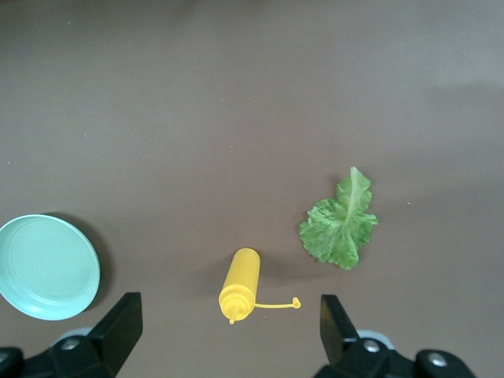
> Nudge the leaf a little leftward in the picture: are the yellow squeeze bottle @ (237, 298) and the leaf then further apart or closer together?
Closer together.
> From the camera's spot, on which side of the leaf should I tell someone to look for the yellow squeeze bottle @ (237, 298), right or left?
Left.
